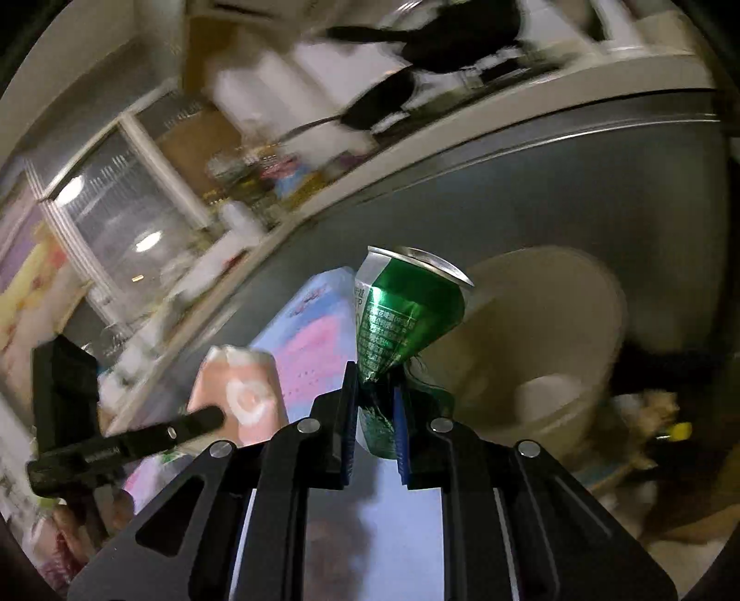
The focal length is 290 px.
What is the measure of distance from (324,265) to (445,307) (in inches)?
37.84

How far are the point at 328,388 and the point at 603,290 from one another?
284 millimetres

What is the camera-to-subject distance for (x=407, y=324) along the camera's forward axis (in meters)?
0.098

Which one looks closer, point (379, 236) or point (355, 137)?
point (379, 236)

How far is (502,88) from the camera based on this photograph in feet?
0.987

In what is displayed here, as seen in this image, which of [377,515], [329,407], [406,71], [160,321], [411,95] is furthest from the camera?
[160,321]

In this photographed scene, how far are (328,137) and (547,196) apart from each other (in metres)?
1.157

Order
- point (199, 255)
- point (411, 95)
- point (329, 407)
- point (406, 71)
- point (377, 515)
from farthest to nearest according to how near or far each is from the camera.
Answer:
point (199, 255), point (411, 95), point (406, 71), point (377, 515), point (329, 407)

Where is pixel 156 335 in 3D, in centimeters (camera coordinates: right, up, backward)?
(-104.9, -16.5, -108.0)

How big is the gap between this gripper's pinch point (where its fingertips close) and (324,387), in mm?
176

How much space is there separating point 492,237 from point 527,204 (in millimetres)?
117

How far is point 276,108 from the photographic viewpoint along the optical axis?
3.532 ft

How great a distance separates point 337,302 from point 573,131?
405 mm

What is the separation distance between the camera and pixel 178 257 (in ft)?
3.966

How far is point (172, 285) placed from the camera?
1.164 m

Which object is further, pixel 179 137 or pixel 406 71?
pixel 179 137

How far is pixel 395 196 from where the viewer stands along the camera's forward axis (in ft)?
1.925

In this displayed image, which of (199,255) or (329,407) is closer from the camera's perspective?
(329,407)

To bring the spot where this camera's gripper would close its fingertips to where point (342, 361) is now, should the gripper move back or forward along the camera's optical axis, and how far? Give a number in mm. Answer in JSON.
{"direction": "forward", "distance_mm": 172}

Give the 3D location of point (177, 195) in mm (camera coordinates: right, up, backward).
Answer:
(-1050, 571, -1189)

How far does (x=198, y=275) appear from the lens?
1180 mm

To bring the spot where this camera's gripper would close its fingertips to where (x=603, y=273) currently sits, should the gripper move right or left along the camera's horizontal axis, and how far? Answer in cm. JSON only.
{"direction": "right", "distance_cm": 20.6}

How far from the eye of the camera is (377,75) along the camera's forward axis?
0.843 metres

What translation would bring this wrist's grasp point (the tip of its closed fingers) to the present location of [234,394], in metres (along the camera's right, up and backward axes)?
(-0.088, -0.021, -0.027)

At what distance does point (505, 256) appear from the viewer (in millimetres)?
300

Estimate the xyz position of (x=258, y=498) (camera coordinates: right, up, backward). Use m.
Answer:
(-0.025, -0.042, -0.046)

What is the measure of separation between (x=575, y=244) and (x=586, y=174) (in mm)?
129
